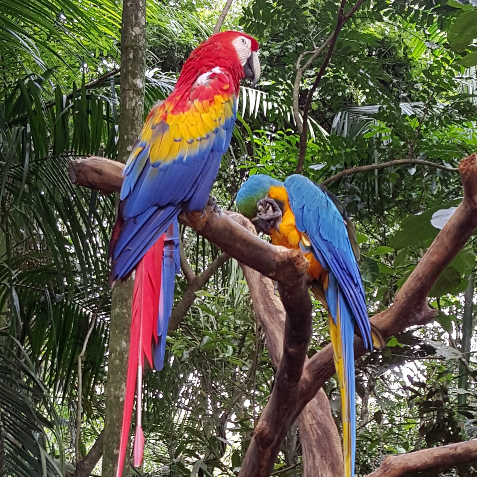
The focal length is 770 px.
From the viewpoint of this photo, the thin tree branch seen at (80, 387) is 1.93 metres away.
The estimated length of the thin tree branch seen at (80, 387) is 0.40 metres.
The estimate for the length of the thick brown branch seen at (202, 224) is 0.46 metres.
